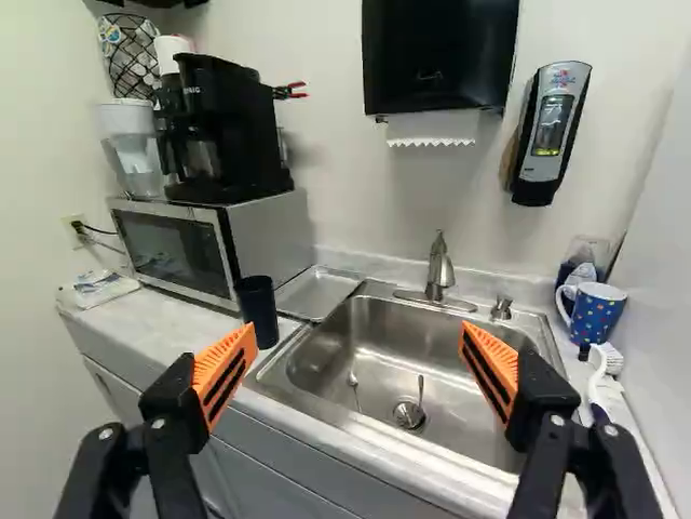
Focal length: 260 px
Prompt: What distance is the surface at (598, 38) from the camera at?
Response: Roughly 489 millimetres.

Prompt: Find the depth of the surface at (153, 343).
Response: Roughly 620 millimetres.

Prompt: Compare the depth of the surface at (275, 391) and the surface at (67, 150). Which is farther?
Response: The surface at (67, 150).

Prompt: Report the depth value at the surface at (200, 216).
Response: Roughly 597 millimetres.

Prompt: Guess how far the surface at (545, 52) is from the lens.
Response: Roughly 535 millimetres.

Prompt: Tell me the distance from the camera to the surface at (549, 154).
Response: Roughly 539 millimetres.

